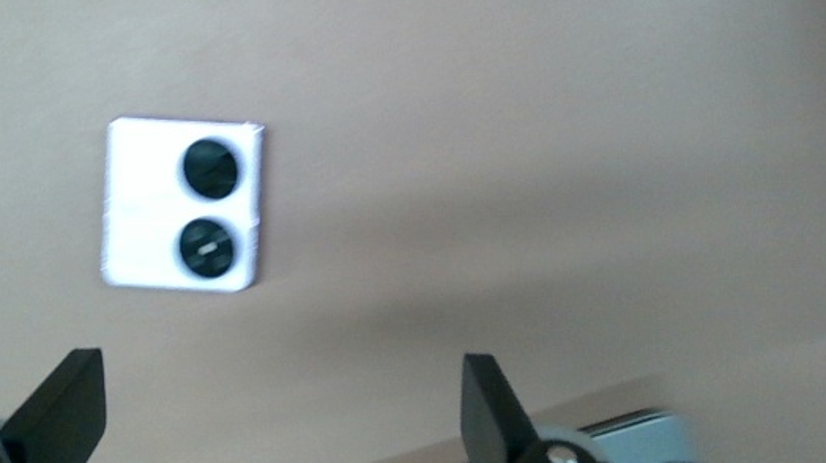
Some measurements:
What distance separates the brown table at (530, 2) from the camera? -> ~12.7 inches.
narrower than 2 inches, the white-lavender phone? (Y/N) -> N.
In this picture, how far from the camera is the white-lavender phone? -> ~12.2 inches.
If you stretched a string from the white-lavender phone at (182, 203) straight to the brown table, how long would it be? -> ~8.3 inches.
